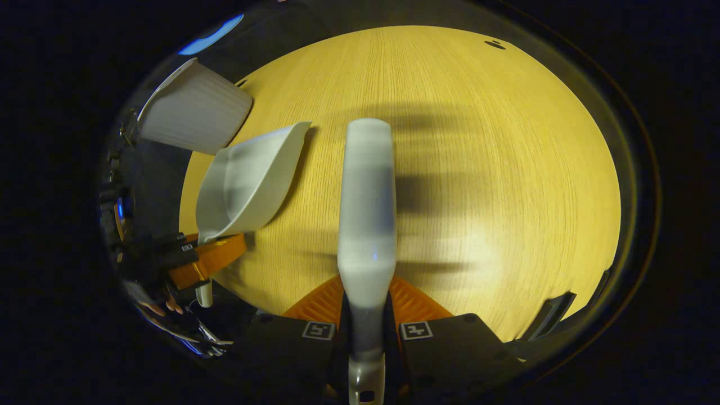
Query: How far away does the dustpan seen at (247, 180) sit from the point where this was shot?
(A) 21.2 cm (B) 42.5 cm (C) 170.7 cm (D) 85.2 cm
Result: A
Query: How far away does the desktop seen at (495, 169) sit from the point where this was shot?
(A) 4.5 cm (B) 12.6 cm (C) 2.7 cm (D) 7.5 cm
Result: B
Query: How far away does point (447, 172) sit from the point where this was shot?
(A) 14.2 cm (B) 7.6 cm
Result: A
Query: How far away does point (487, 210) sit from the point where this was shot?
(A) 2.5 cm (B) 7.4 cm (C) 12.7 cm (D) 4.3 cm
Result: C
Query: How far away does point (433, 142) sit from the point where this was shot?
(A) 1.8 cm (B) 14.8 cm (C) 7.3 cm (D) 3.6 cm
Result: B
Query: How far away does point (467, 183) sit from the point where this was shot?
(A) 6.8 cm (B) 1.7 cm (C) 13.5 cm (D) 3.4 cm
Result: C
